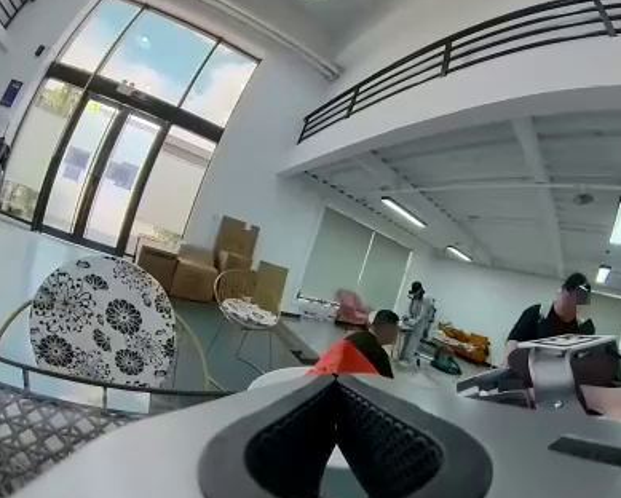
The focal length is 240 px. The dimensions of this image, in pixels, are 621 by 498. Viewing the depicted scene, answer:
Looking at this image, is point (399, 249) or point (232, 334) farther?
point (399, 249)

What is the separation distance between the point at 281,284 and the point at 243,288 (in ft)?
2.651

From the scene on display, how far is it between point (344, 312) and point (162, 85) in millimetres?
5489

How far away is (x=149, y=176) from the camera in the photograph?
11.199 feet

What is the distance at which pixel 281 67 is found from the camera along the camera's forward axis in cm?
387.1

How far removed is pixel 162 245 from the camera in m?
2.912

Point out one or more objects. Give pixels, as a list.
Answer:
- slice (344, 359)

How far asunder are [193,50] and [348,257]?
4.952 m

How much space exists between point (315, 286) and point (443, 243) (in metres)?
3.256

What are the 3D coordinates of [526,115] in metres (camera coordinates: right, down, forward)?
(1.419, -0.924, 1.142)

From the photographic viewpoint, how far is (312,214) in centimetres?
459.9

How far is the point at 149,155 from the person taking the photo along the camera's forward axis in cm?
336.7

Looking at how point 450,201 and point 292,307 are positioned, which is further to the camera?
point 292,307

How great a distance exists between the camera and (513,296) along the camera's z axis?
14.841 feet

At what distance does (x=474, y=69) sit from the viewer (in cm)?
138.7

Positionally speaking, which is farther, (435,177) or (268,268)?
(268,268)

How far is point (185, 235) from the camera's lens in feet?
11.889

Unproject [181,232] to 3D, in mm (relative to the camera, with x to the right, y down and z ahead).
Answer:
(-2124, -284, 3761)
